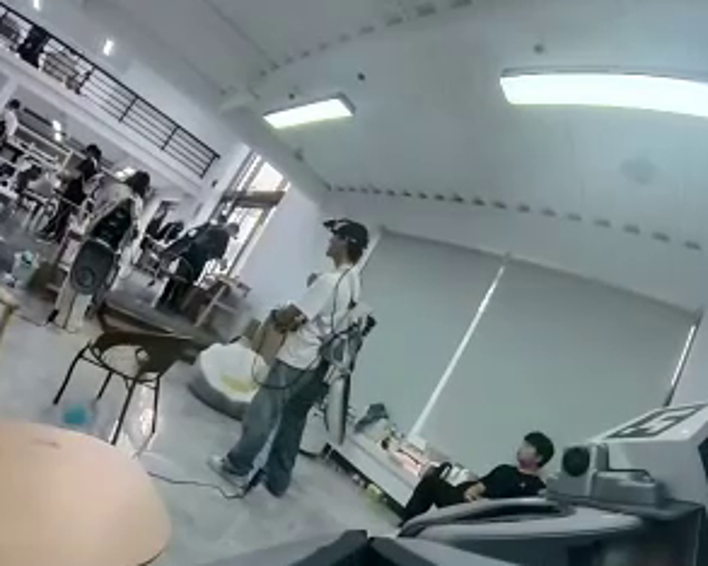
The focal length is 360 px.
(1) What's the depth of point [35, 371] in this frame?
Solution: 1.78 metres.
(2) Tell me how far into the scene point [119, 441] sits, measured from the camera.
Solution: 1.66 metres.
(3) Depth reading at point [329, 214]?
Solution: 5.13 metres.
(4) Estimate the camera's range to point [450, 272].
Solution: 3.80 metres.
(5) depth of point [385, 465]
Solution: 2.94 metres.
